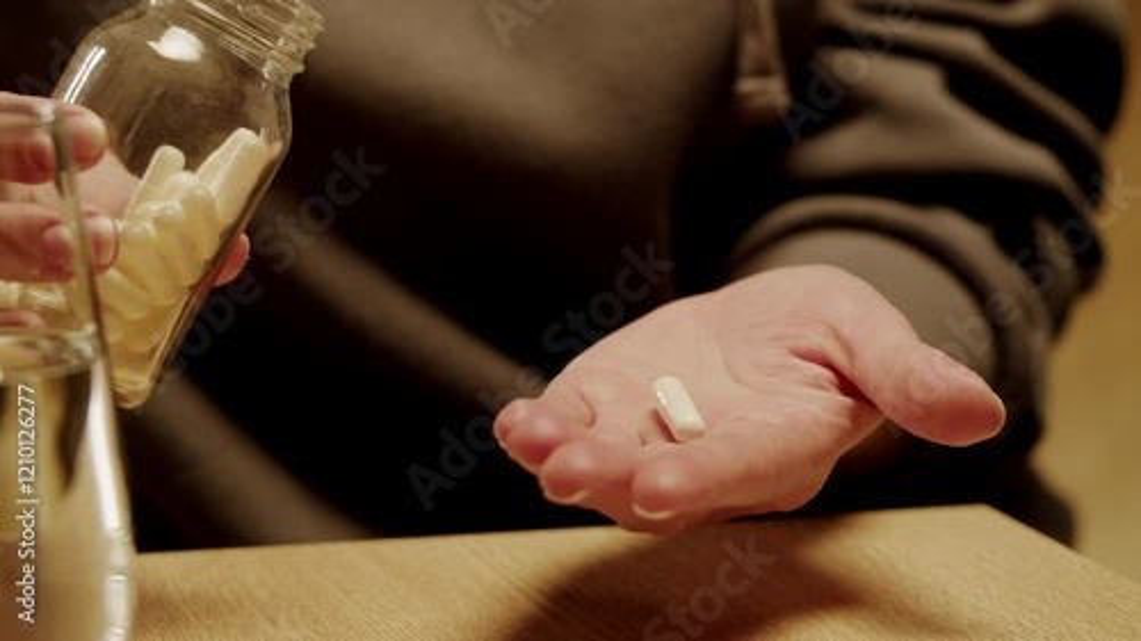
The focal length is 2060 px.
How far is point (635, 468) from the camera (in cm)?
39.0
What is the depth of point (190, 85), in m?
0.461
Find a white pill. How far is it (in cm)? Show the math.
Location: (236, 174)
Edge pixels: (220, 217), (249, 131)
Apparent size = √((249 − 220)² + (217 − 131)²) = 91 px
Physical size ≈ 2.0 cm
Depth = focal length × physical size / apparent size = 2060 × 2.0 / 91 = 45.3 cm
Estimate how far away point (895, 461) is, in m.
0.576
